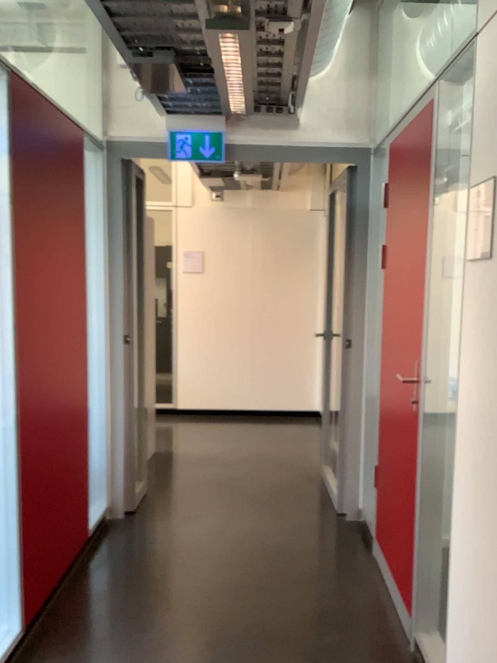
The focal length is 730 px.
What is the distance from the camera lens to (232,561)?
3652 mm

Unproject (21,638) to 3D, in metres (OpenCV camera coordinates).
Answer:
(-0.88, 1.20, 2.83)

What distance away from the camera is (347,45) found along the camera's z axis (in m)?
4.03

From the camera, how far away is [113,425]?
13.9 feet

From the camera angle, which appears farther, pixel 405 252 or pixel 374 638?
pixel 405 252

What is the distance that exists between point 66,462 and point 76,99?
2012mm

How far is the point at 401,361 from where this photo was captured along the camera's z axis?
10.5ft

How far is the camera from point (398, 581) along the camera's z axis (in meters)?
3.08

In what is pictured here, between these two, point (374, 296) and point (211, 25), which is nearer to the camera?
point (211, 25)

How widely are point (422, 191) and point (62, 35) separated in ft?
7.48

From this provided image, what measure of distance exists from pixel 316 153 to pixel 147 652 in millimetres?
2758

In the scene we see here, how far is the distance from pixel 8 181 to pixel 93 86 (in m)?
1.74

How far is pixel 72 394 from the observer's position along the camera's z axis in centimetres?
354

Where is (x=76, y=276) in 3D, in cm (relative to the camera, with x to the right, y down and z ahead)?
(-83, -26, 357)

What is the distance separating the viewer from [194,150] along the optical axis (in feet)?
13.8

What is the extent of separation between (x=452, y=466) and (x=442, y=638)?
0.55 m

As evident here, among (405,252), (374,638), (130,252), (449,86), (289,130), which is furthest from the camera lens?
(130,252)

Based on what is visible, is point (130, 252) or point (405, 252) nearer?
point (405, 252)

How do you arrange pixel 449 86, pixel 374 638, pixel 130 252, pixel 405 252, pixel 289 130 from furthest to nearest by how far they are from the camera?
pixel 130 252, pixel 289 130, pixel 405 252, pixel 374 638, pixel 449 86

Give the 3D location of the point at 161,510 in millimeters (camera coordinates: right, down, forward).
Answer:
(-538, 1098, 4462)

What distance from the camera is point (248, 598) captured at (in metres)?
3.22

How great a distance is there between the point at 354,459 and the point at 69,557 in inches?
63.4

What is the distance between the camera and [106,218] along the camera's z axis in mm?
4131
